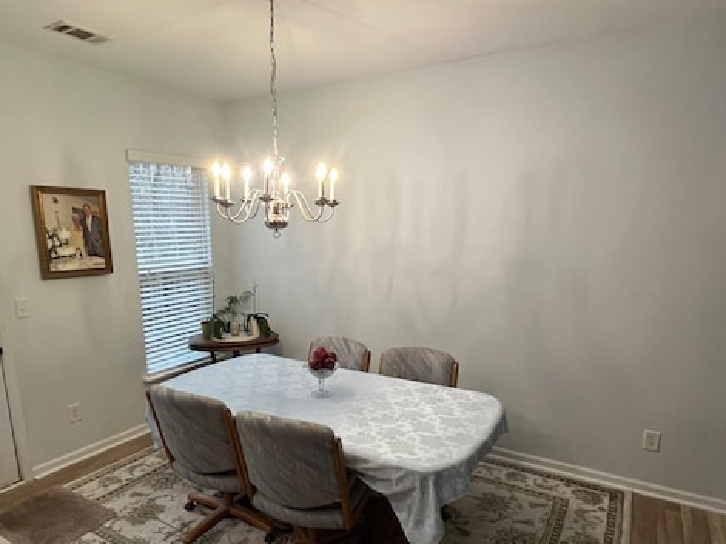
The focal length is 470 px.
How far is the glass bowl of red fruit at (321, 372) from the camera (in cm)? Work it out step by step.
Endpoints: (322, 345), (322, 394)
True size: about 25.5 cm
Apparent size = 394 - 345 = 49 px
Distance = focal length * true size / apparent size = 470 * 25.5 / 49 = 244.6 cm
